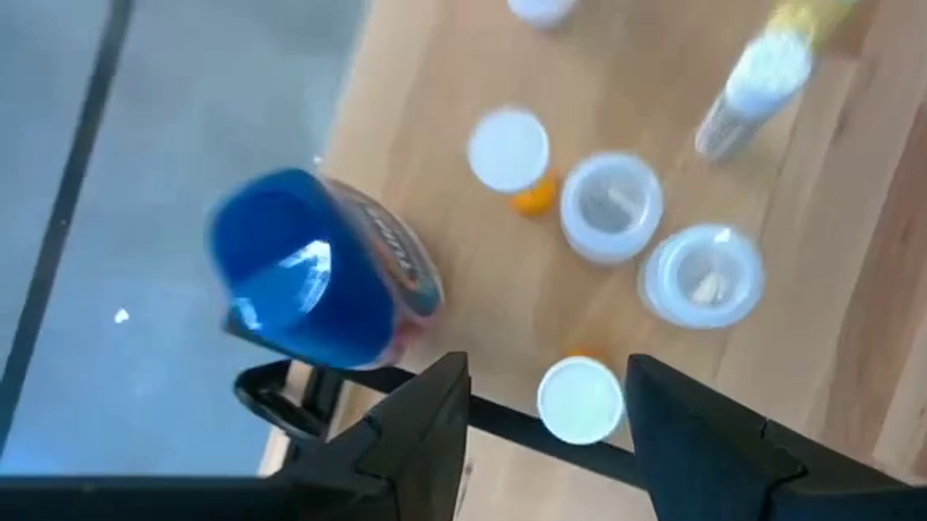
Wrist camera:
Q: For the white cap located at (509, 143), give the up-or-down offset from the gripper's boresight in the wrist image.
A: 43 millimetres up.
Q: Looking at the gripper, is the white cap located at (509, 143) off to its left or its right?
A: Left.
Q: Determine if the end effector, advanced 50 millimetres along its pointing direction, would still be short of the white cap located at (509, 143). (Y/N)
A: Y.
